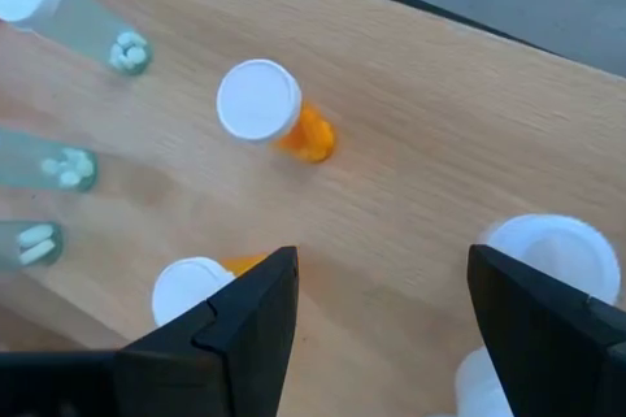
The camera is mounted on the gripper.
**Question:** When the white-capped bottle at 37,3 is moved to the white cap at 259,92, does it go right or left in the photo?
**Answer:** Right.

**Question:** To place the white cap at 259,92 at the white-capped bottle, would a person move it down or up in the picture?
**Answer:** Up.

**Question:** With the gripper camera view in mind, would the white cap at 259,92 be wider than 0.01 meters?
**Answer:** Yes.

